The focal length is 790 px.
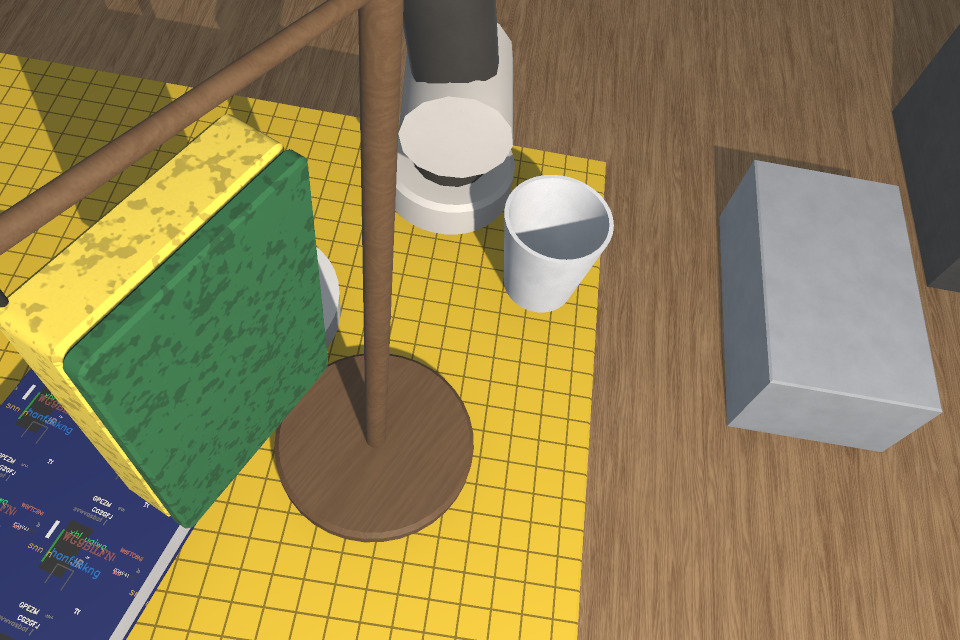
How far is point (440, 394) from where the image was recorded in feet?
1.722

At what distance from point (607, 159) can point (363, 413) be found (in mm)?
1526

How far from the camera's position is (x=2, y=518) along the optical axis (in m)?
0.441

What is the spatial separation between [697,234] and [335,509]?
1.510 meters

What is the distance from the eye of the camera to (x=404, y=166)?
1.947 ft

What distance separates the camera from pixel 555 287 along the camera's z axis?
543 millimetres

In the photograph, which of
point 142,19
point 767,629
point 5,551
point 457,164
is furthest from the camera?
point 142,19

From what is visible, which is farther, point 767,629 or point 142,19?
point 142,19

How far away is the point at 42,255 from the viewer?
559mm

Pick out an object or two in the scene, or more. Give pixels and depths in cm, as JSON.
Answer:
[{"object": "cup", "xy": [552, 232], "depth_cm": 58.5}]

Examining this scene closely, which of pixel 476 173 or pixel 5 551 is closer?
pixel 5 551

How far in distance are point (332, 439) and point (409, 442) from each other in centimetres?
4.9

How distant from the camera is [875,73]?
86.73 inches

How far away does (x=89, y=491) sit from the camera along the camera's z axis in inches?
17.89

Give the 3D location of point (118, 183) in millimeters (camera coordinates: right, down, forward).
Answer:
(-273, -103, 598)

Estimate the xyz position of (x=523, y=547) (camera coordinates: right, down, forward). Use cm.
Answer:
(2.7, 14.2, 49.4)

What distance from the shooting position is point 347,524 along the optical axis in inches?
18.67

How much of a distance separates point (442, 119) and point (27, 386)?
0.306m
